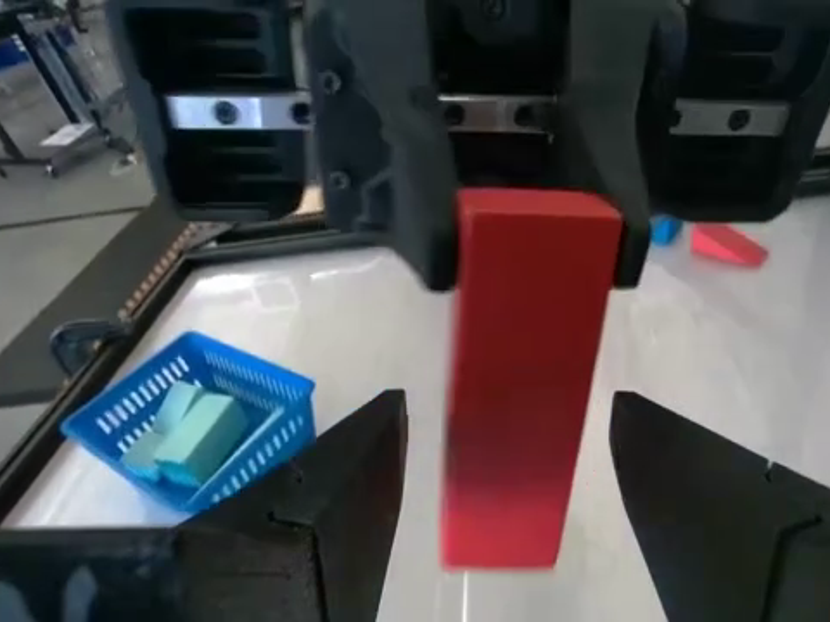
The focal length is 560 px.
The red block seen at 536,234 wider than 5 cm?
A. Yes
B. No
B.
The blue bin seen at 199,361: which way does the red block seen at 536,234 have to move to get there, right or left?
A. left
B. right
A.
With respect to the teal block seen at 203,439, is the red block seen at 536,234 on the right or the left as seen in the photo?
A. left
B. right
B.
